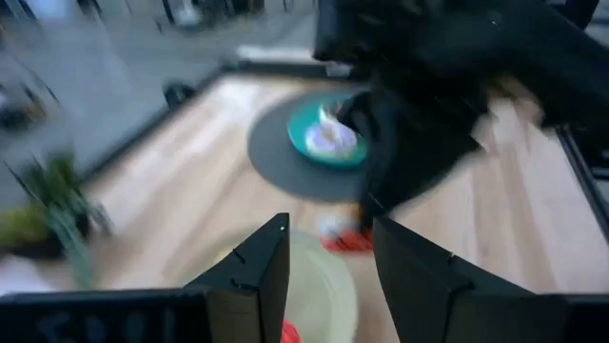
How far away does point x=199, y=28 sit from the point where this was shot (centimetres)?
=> I'd say 330.6 centimetres.
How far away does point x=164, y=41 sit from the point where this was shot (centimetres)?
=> I'd say 300.9 centimetres.
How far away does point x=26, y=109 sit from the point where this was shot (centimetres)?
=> I'd say 216.9 centimetres.
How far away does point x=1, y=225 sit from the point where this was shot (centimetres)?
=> I'd say 35.2 centimetres.
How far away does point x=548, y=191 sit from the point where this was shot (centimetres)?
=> I'd say 40.9 centimetres.
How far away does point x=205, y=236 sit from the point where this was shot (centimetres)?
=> I'd say 37.5 centimetres.
